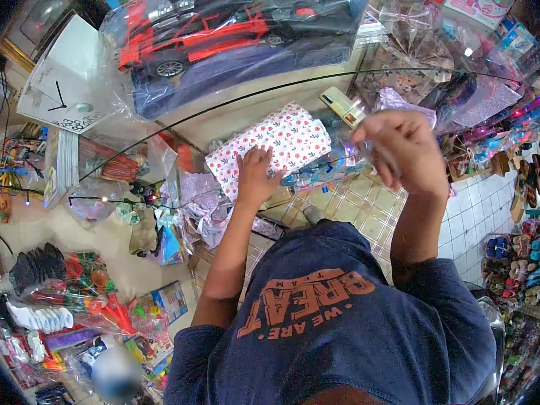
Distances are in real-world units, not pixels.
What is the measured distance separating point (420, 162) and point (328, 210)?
51.20 inches

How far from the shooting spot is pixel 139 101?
0.17m

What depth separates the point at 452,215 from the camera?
1.34 metres

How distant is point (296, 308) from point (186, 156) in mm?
693

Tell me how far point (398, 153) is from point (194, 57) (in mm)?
225

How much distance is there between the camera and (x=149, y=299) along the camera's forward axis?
93.7 cm

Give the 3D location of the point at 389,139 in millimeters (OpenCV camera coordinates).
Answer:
(117, -62, 173)

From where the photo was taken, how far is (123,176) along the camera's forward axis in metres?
0.56

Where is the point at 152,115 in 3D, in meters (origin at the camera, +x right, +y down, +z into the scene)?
(-0.131, -0.095, 0.188)

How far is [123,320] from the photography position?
57.6cm

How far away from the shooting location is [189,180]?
0.84 meters

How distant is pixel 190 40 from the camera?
5.38 inches

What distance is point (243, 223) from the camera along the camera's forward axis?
1.520 ft

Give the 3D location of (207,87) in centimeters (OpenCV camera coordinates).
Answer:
(-6.4, -11.7, 18.0)

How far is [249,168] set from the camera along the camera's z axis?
504 mm

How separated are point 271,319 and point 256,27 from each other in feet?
1.10
